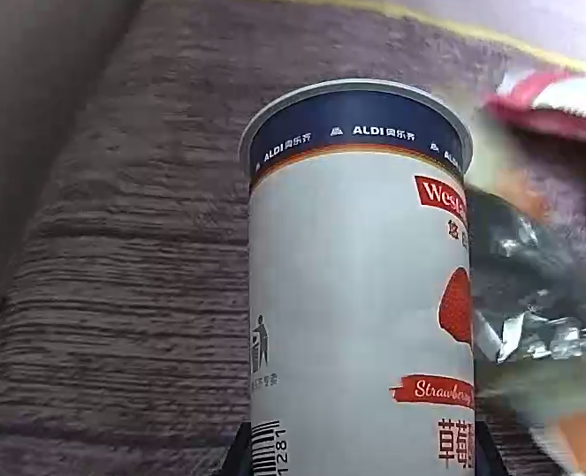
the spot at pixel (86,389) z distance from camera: 17.2 cm.
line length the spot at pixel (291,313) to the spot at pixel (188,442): 8.8 cm.
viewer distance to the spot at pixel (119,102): 24.9 cm.
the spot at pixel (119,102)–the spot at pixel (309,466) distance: 20.9 cm.
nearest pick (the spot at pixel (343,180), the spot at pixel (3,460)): The spot at pixel (343,180).
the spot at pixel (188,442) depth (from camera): 16.7 cm.
